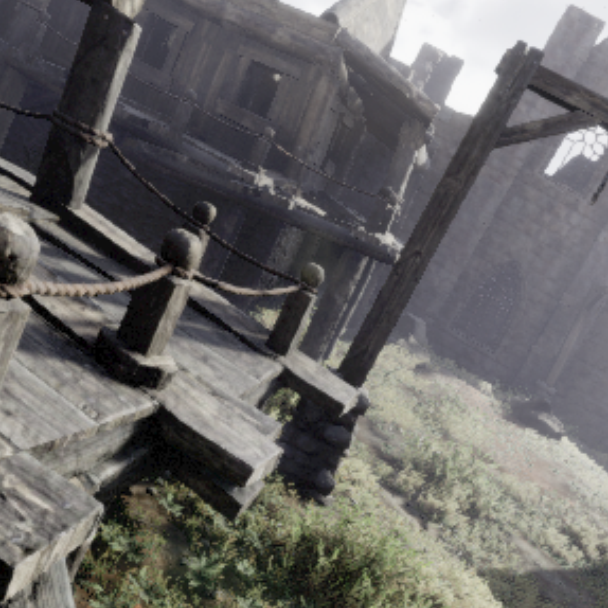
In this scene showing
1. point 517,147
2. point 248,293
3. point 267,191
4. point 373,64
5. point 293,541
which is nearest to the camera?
point 248,293

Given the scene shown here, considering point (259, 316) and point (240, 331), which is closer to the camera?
point (240, 331)

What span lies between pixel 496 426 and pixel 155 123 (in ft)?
32.4

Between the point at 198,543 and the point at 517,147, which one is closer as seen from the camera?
the point at 198,543

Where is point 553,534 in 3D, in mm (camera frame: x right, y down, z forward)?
(4095, 3806, 11027)

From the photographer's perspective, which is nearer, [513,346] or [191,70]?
[191,70]

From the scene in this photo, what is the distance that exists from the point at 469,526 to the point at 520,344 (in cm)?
1499

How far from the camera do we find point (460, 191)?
6.56 metres

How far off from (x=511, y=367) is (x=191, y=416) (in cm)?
2193

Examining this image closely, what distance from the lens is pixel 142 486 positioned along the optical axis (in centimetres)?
526

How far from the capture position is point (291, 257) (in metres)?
17.8

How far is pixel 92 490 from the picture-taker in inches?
114

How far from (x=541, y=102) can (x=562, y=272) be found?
18.6ft

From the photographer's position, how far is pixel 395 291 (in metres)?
6.70

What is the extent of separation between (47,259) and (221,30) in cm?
998

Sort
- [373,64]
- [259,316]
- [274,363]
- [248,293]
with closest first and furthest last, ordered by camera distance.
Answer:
[248,293]
[274,363]
[373,64]
[259,316]

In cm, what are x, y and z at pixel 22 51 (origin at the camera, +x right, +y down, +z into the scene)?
(-479, -425, 1163)

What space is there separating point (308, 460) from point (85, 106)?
385 cm

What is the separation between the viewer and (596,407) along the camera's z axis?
77.5 feet

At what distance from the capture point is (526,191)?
23.4 meters

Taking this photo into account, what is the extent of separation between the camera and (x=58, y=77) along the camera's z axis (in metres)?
11.8

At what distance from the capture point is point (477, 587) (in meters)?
6.96

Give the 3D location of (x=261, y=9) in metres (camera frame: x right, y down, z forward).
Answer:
(-0.84, -5.72, 13.54)
